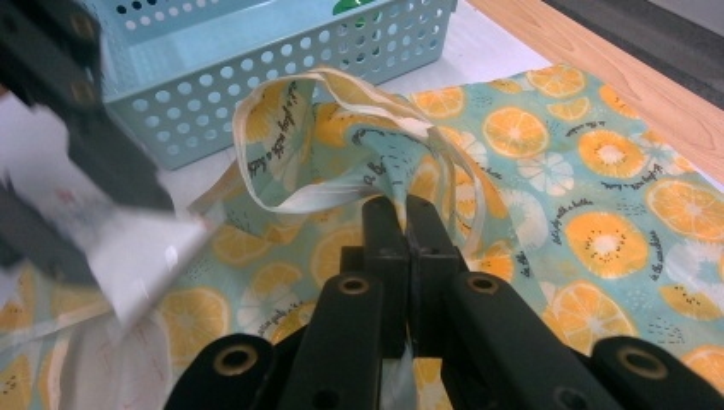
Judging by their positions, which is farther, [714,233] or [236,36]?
[236,36]

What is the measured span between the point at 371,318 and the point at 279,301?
0.591 ft

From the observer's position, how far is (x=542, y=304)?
22.1 cm

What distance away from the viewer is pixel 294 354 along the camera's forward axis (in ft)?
0.211

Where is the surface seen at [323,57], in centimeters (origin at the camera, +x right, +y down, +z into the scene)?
(-2.9, -11.2, 28.2)

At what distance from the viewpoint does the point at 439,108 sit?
0.308 meters

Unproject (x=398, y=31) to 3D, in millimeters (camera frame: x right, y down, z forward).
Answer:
(30, -140, 300)

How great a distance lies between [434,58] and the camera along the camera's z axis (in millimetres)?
348

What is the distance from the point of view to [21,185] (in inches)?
11.65

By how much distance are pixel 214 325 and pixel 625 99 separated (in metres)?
0.392

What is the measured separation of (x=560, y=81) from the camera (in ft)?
1.030

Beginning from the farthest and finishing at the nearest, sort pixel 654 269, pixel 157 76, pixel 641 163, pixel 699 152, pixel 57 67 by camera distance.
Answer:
pixel 157 76
pixel 699 152
pixel 641 163
pixel 654 269
pixel 57 67

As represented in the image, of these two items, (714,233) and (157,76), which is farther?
(157,76)

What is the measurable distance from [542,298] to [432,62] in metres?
0.235

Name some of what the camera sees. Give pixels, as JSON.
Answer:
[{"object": "cream strap handles", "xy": [282, 144]}]

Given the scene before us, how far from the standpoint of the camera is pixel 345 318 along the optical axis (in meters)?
0.063

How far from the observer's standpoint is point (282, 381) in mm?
59

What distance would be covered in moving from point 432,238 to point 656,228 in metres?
0.234
